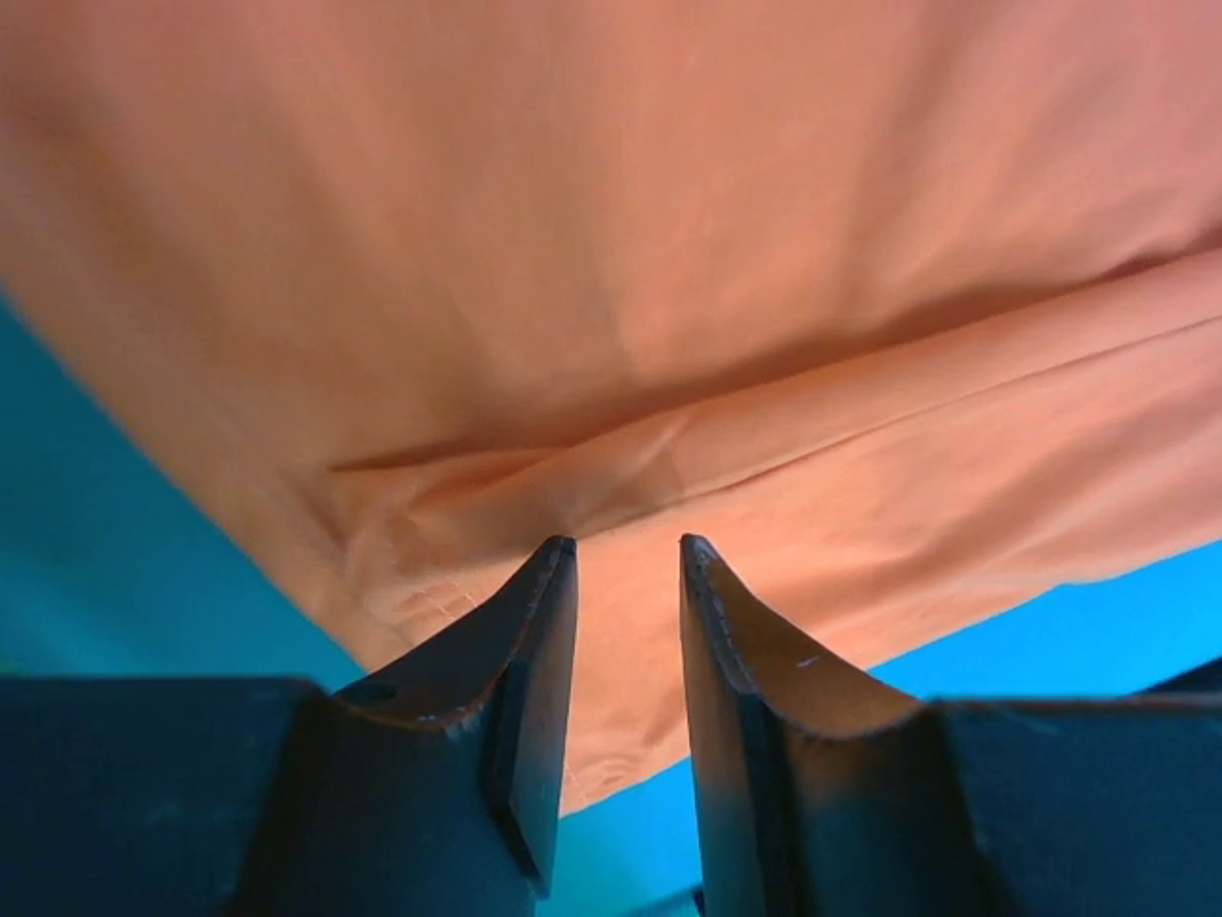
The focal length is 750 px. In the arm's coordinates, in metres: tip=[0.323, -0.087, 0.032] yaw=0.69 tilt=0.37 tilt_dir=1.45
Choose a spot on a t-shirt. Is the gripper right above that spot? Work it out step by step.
T-shirt: at (669, 287)
Where the gripper would land: (618, 538)
Offset right in the image ≈ 0.013 m
Offset up in the image ≈ 0.049 m
Image right, in the arm's axes = (cos(yaw), sin(yaw)) = (cos(0.69), sin(0.69)) = (0.771, 0.637)
Image up, in the arm's axes = (-sin(yaw), cos(yaw)) = (-0.637, 0.771)
Move = offset right * image right + offset up * image up = 0.013 * (0.771, 0.637) + 0.049 * (-0.637, 0.771) = (-0.021, 0.046) m
New position = tip + move = (0.323, -0.087) + (-0.021, 0.046) = (0.302, -0.041) m
Distance to move = sqrt((-0.021)^2 + 0.046^2) = 0.051 m
Lined up (within 0.02 m)? 0.051 >= 0.02, so no
